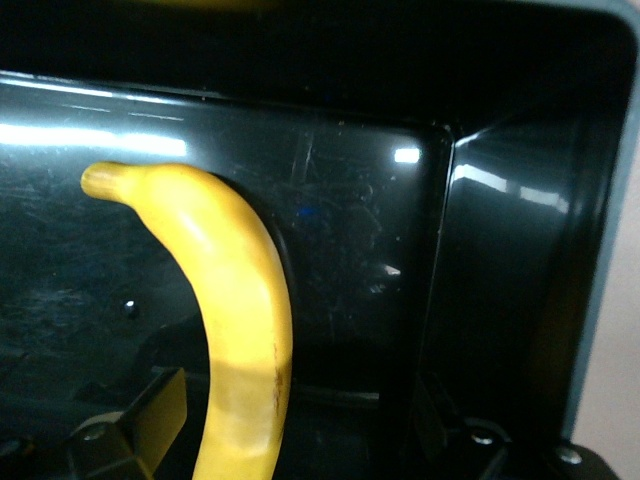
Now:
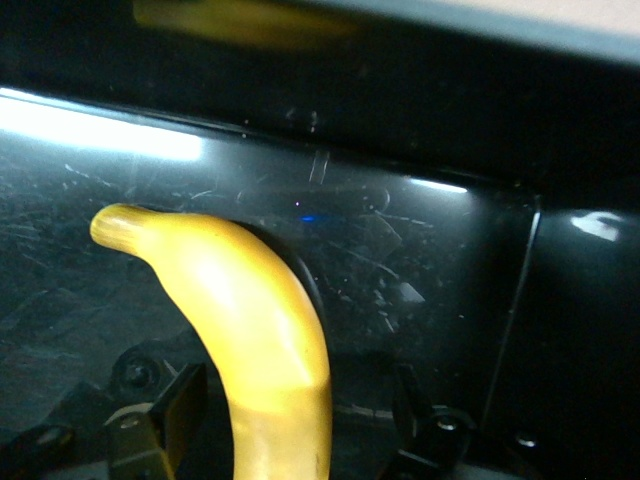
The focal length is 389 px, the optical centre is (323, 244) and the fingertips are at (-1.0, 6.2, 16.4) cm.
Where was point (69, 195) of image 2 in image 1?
[61, 159]
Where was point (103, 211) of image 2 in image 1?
[90, 166]
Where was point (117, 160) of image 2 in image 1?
[101, 127]
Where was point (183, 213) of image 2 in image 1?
[158, 167]
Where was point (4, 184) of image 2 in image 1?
[6, 154]
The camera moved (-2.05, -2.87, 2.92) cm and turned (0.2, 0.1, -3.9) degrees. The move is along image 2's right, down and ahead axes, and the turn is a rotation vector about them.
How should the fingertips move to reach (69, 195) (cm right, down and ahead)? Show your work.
Match in image 1: (61, 159)
Lens distortion: small
Without the rotation = (61, 159) rotated by (-0.2, -0.1, 3.9) degrees = (67, 143)
Shift in y = 143 - 195 = -52 px
Pixels from centre = 143 - 244 = -101 px
Depth = (focal length · move down - pixels from centre · move ahead) / shift = (389 · (-2.87) - (-101) · 2.92) / (-52) = (-1116.43 - (-294.92)) / (-52) = -821.51 / (-52) = 15.8 cm
Right of the camera = (x - centre x) · depth / focal length = (69 - 323) · 15.8 / 389 = -10.3 cm
Down from the camera = (y - centre y) · depth / focal length = (195 - 244) · 15.8 / 389 = -2.0 cm
Offset = (right, down, depth) - fingertips = (-10.3, -2.0, 15.8) - (-1.0, 6.2, 16.4) = (-9.3, -8.2, -0.6) cm
Is that point where the fingertips would close? no
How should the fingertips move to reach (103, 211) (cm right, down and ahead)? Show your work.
Match in image 1: (90, 166)
Lens distortion: small
Without the rotation = (90, 166) rotated by (-0.2, -0.1, 3.9) degrees = (95, 152)
Shift in y = 152 - 211 = -59 px
Pixels from centre = 152 - 244 = -92 px
Depth = (focal length · move down - pixels from centre · move ahead) / shift = (389 · (-2.87) - (-92) · 2.92) / (-59) = (-1116.43 - (-268.64)) / (-59) = -847.79 / (-59) = 14.4 cm
Right of the camera = (x - centre x) · depth / focal length = (103 - 323) · 14.4 / 389 = -8.1 cm
Down from the camera = (y - centre y) · depth / focal length = (211 - 244) · 14.4 / 389 = -1.2 cm
Offset = (right, down, depth) - fingertips = (-8.1, -1.2, 14.4) - (-1.0, 6.2, 16.4) = (-7.1, -7.4, -2.0) cm
Is that point where the fingertips would close? no
